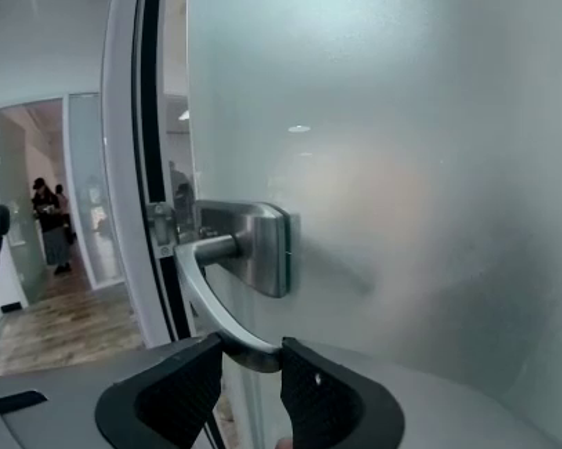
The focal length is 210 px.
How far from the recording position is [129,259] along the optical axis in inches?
8.12

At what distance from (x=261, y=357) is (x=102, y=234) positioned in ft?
8.641

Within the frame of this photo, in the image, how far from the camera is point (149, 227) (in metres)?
0.214

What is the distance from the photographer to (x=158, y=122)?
0.675ft

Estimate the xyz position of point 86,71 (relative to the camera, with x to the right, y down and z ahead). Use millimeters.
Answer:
(-2003, -1743, 1388)

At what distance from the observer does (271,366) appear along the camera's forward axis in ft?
0.301

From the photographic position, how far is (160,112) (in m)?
0.206

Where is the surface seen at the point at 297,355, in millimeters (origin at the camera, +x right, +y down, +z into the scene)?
(9, 58, 84)

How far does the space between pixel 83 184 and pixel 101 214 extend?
395 millimetres

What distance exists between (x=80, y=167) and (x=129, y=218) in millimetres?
2449

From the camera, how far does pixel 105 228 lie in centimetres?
184.5

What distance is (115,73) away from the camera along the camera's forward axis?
0.166 metres

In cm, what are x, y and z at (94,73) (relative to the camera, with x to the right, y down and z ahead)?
(-193.0, -171.6, 145.7)

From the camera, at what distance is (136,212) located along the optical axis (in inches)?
8.21

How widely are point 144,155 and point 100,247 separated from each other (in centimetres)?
251.2

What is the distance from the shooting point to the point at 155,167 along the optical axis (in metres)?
0.212

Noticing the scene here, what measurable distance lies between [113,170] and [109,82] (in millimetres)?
106
